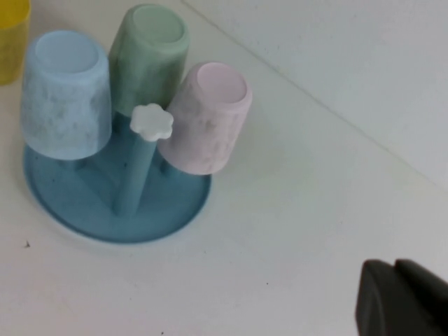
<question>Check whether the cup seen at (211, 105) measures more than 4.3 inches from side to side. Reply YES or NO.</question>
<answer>NO</answer>
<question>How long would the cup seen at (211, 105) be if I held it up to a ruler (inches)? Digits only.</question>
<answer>4.1</answer>
